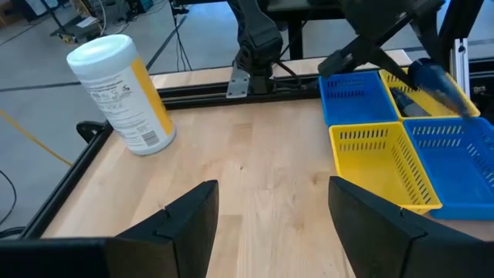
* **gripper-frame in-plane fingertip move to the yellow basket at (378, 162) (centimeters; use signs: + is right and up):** [20.2, -11.6]
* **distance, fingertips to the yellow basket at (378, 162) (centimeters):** 36.1
